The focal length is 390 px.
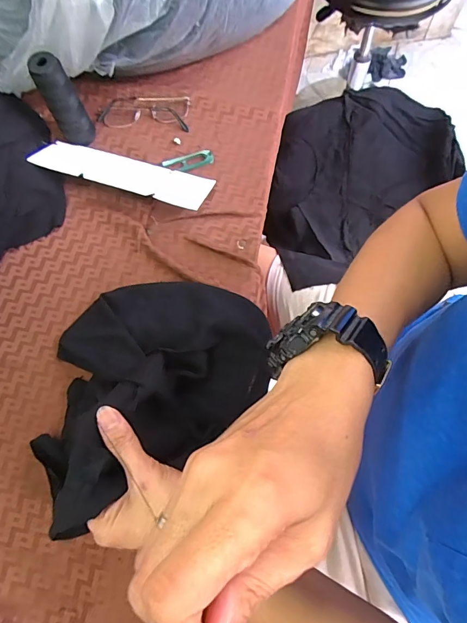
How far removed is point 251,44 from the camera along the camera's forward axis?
22.89 inches

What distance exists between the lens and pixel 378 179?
25.53 inches

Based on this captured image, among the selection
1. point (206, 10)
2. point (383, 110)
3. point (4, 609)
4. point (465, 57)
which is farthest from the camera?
point (465, 57)

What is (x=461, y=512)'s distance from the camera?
0.235 meters

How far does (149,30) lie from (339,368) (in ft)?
1.522

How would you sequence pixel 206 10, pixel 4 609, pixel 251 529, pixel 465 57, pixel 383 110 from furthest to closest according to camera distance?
1. pixel 465 57
2. pixel 383 110
3. pixel 206 10
4. pixel 4 609
5. pixel 251 529

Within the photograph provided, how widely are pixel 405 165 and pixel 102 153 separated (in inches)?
19.24

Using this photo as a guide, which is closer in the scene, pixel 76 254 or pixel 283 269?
pixel 76 254

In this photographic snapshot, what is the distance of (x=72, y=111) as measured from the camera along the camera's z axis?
0.490 m

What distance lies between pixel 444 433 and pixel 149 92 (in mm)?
555

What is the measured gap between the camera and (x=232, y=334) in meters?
0.428

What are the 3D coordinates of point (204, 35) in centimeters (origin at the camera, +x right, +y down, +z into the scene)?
(-3.7, -36.0, 50.4)

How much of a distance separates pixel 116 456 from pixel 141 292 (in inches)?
8.62

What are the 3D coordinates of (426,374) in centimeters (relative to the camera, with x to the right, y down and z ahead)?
(13.9, 4.5, 27.8)

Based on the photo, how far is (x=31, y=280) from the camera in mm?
482

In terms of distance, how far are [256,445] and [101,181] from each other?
1.385ft

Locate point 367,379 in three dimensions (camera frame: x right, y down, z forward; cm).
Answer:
(7.2, 3.7, 20.8)

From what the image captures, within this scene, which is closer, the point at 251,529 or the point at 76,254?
the point at 251,529

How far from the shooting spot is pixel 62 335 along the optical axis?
1.481ft

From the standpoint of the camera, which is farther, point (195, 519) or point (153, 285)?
point (153, 285)

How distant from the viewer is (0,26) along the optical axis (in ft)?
1.475

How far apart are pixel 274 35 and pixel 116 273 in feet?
1.438

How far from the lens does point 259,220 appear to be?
49.5 cm
